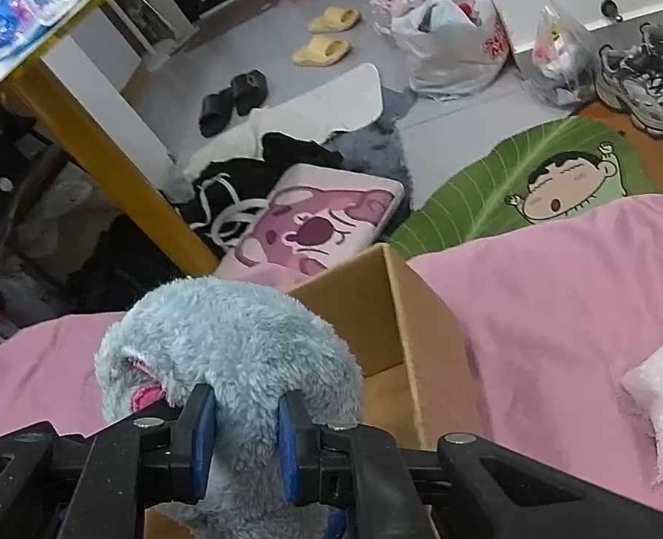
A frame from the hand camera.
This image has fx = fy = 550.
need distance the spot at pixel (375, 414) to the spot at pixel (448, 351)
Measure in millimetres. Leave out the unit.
83
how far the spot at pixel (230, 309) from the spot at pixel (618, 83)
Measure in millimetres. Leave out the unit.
1068
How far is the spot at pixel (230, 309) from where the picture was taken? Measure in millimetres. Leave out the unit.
141
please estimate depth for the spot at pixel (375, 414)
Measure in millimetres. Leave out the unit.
324
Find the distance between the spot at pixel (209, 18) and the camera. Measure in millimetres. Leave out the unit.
2756
